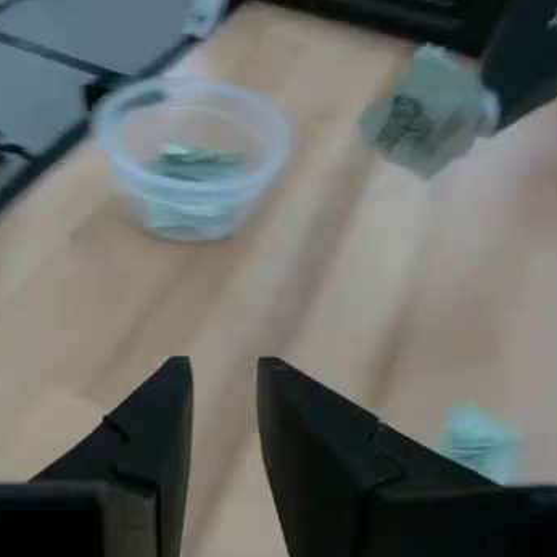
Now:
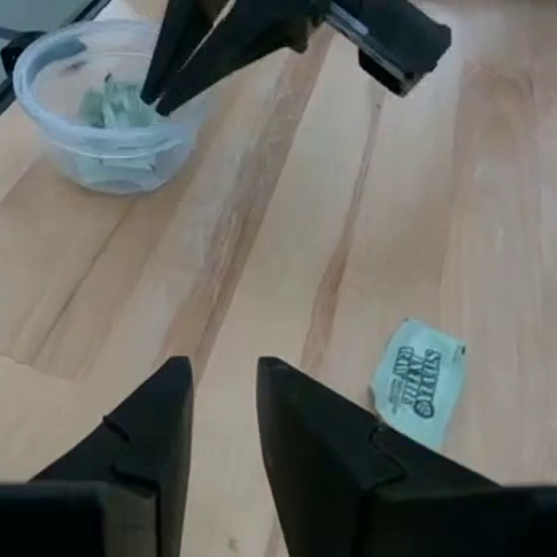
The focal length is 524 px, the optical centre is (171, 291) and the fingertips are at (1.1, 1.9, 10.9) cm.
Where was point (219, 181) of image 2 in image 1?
[283, 238]
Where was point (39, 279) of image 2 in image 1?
[101, 314]
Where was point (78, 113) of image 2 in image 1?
[151, 161]
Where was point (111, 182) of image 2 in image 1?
[177, 227]
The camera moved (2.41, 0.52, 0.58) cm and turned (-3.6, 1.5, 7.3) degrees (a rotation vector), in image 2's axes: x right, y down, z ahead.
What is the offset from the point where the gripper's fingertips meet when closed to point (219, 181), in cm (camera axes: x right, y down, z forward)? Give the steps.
Match in image 1: (283, 238)
Lens distortion: small
With the camera's turn undone = (283, 238) rotated by (3.6, -1.5, -7.3) degrees = (260, 192)
Disparity in x = 260 − 219 = 41 px
Pixels from centre = 260 − 171 = 89 px
Depth = (focal length × move right − pixels from centre × move ahead) ÷ disparity = (524 × 2.41 − 89 × 0.58) ÷ 41 = (1262.84 − 51.62) ÷ 41 = 1211.22 ÷ 41 = 29.5 cm
Right of the camera = (x − centre x) × depth ÷ focal length = (219 − 171) × 29.5 ÷ 524 = 2.7 cm
Down from the camera = (y − centre y) × depth ÷ focal length = (181 − 291) × 29.5 ÷ 524 = -6.2 cm
Offset = (right, down, depth) − fingertips = (2.7, -6.2, 29.5) − (1.1, 1.9, 10.9) = (1.6, -8.1, 18.6) cm
Between the fingers? no
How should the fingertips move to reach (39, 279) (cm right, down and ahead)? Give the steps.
Match in image 1: (101, 314)
Lens distortion: small
With the camera's turn undone = (101, 314) rotated by (3.6, -1.5, -7.3) degrees = (89, 291)
Disparity in x = 89 − 39 = 50 px
Pixels from centre = 89 − 171 = -82 px
Depth = (focal length × move right − pixels from centre × move ahead) ÷ disparity = (524 × 2.41 − (-82) × 0.58) ÷ 50 = (1262.84 − (-47.56)) ÷ 50 = 1310.4 ÷ 50 = 26.2 cm
Right of the camera = (x − centre x) × depth ÷ focal length = (39 − 171) × 26.2 ÷ 524 = -6.6 cm
Down from the camera = (y − centre y) × depth ÷ focal length = (279 − 291) × 26.2 ÷ 524 = -0.6 cm
Offset = (right, down, depth) − fingertips = (-6.6, -0.6, 26.2) − (1.1, 1.9, 10.9) = (-7.7, -2.5, 15.3) cm
Between the fingers? no
